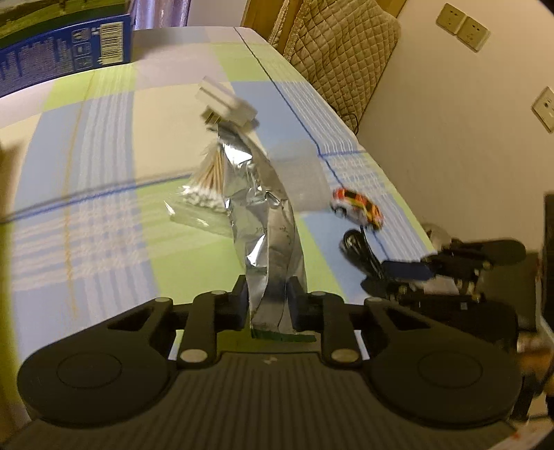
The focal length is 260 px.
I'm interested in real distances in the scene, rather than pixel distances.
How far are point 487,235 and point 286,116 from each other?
0.677 metres

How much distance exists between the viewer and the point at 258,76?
15.28 inches

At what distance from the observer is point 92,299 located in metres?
0.161

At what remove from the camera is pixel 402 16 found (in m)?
0.575

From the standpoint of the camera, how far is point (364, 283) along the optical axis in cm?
22.7

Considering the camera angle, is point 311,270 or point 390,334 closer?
point 390,334

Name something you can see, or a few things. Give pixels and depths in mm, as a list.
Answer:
- foil bag (267, 222): 132 mm

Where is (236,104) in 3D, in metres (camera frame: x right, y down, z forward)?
(-0.035, -0.120, 0.252)

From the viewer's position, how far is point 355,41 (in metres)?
0.595

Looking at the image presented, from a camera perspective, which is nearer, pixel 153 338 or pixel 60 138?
pixel 153 338

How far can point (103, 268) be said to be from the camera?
6.97 inches

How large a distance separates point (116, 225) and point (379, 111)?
0.898 meters

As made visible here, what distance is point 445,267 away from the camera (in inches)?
7.36

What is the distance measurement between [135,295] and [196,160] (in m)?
0.151

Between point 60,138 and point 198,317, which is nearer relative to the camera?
point 198,317

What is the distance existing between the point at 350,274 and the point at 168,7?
4.695 ft

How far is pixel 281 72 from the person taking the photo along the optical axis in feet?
1.373

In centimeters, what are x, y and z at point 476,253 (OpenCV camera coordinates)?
(18.0, 3.0, 17.1)
